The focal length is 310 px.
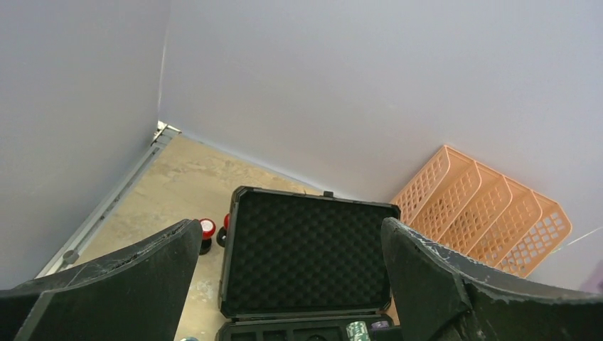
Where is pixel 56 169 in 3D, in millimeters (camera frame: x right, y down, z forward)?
(-366, -6, 442)

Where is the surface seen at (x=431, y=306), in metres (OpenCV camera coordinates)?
(0.037, 0.040, 0.090)

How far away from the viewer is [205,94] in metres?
0.710

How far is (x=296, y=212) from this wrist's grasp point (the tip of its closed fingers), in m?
0.402

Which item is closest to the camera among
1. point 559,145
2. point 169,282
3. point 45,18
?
point 169,282

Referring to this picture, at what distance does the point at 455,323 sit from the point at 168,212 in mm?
633

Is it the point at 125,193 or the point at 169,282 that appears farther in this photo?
the point at 125,193

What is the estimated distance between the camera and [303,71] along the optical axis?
2.101ft

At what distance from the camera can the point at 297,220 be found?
1.805 feet

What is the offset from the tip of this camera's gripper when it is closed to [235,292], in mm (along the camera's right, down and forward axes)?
(-110, 172, 356)

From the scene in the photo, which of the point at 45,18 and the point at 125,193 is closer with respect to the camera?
the point at 45,18

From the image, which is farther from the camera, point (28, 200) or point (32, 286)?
point (28, 200)

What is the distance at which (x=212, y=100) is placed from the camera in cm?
71.7

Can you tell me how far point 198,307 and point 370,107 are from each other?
0.522 metres

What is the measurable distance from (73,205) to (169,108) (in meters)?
0.320

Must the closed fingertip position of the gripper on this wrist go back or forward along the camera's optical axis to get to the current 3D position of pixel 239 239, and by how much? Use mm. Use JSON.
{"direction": "forward", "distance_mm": 359}

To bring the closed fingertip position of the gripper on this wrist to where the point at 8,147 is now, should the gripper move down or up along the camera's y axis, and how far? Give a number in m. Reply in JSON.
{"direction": "up", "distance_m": 0.055}

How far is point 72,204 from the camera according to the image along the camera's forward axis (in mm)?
518

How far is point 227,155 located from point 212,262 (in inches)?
11.90

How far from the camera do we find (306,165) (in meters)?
0.809

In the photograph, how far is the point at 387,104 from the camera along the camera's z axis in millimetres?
662

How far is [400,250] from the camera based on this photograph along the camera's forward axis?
11.9 centimetres

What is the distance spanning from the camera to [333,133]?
733 mm

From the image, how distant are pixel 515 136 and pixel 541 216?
0.631ft

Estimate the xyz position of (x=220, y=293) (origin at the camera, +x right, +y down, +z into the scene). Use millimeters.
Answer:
(-139, 193, 491)

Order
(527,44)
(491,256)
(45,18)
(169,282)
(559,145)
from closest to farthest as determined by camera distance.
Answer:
(169,282), (45,18), (527,44), (559,145), (491,256)

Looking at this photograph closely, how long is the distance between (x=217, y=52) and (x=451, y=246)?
2.347 ft
